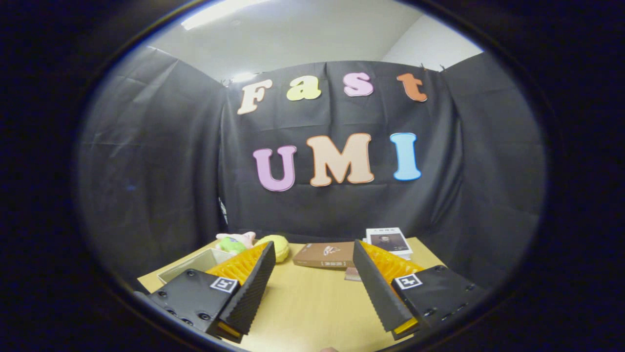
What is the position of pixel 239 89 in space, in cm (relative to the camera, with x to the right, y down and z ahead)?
(-66.5, -92.3, 105.4)

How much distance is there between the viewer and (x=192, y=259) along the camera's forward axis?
12.85 inches

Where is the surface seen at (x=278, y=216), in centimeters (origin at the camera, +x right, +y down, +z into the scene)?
(-24.5, 26.1, 101.3)

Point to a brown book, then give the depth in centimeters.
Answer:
(325, 255), 57.5 centimeters

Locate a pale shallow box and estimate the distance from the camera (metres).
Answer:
(195, 264), 0.326 metres

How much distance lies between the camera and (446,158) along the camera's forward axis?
2.347ft

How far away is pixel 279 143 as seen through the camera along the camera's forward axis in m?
0.99

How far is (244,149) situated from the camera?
106.0cm

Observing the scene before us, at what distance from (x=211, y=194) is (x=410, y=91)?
5.258ft

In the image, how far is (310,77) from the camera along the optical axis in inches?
35.88

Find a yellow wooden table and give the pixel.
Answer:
(313, 302)

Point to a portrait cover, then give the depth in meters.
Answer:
(389,241), 0.561 meters

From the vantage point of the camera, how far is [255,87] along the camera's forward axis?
101.9cm

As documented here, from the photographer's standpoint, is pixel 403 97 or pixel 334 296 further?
pixel 403 97

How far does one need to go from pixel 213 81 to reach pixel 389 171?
154.7 cm

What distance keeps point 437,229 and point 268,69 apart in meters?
1.92

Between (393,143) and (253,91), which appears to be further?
(253,91)

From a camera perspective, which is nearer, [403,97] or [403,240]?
[403,240]

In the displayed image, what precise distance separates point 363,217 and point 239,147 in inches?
39.46

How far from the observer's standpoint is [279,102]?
38.45 inches

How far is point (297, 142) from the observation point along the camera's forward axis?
95.9 centimetres
